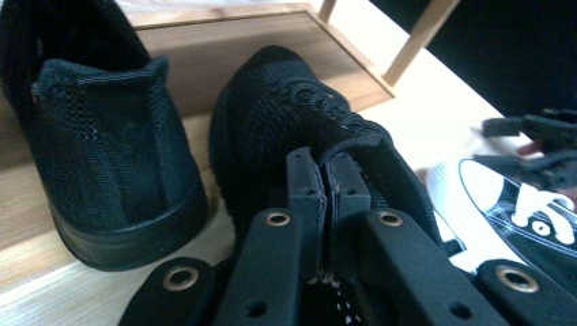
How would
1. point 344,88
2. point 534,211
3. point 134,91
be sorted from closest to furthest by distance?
point 134,91 < point 534,211 < point 344,88

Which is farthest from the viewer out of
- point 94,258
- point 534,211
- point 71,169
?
point 534,211

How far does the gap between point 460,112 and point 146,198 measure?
0.42 meters

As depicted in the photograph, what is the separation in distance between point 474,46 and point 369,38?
0.26 meters

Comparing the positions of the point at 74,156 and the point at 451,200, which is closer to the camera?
the point at 74,156

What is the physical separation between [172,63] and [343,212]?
10.90 inches

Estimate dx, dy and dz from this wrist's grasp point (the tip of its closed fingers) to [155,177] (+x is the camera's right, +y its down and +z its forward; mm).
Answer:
(-73, -1, 27)

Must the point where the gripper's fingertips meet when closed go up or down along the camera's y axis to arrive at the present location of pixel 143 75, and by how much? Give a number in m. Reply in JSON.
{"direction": "up", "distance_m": 0.038}

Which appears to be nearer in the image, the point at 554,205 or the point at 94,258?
the point at 94,258

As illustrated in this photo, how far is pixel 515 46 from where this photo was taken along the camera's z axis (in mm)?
513

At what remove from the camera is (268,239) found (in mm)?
66

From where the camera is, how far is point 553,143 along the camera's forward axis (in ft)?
1.07

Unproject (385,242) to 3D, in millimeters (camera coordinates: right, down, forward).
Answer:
(21, 17, 65)

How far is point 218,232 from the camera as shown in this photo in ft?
0.70

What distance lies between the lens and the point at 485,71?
0.56 meters

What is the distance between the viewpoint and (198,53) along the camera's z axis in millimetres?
314

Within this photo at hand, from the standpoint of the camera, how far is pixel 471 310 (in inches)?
1.86

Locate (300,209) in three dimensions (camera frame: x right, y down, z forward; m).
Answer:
(0.003, 0.013, 0.081)

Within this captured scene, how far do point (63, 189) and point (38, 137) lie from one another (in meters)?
0.03

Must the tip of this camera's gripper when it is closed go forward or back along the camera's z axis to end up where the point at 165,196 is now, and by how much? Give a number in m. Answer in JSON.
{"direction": "forward", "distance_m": 0.037}

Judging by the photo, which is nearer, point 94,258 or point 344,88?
point 94,258

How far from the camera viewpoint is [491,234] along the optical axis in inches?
9.53

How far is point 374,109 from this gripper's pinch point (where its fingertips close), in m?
0.25

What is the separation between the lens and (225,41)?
33.9 centimetres

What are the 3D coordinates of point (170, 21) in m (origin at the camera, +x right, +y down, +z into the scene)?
(-0.132, -0.160, 0.330)

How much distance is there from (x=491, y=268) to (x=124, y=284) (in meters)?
0.19

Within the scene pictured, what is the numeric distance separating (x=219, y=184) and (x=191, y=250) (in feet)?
0.17
